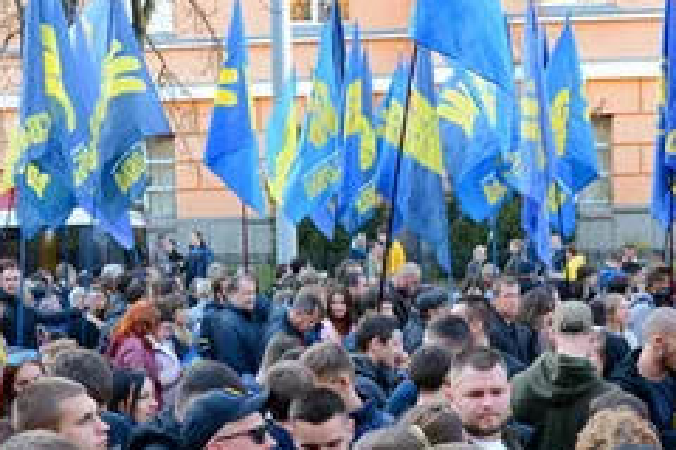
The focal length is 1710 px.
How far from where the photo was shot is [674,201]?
16.0 m

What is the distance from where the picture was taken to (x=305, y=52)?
33.8 metres

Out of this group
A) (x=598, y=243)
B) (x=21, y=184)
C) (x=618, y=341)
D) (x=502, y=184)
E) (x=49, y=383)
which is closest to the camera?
(x=49, y=383)

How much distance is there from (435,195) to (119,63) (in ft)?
8.81

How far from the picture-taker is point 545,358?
848cm

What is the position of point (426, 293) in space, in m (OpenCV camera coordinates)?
(0.65, 0.51, 12.61)

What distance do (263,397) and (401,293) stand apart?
1005 cm

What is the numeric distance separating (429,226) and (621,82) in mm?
19886

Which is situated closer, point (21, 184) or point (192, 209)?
point (21, 184)

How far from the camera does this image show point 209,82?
33.8 metres

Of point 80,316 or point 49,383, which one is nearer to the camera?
point 49,383

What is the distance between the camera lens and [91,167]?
13.2 meters

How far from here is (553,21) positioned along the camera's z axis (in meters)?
32.9

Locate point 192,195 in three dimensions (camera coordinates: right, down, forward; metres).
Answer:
(-2.87, -0.58, 34.36)

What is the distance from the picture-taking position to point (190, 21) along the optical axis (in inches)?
1329

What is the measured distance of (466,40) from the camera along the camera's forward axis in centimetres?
1109

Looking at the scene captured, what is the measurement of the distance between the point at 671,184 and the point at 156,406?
7.89 meters

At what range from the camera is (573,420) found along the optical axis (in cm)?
834

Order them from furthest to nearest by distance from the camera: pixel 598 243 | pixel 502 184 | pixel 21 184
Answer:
pixel 598 243
pixel 502 184
pixel 21 184

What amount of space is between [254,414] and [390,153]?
1016 centimetres

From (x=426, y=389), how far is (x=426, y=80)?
22.0 feet

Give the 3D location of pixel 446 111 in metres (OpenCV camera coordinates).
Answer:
(0.94, -0.99, 14.95)

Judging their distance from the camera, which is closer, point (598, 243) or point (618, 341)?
point (618, 341)
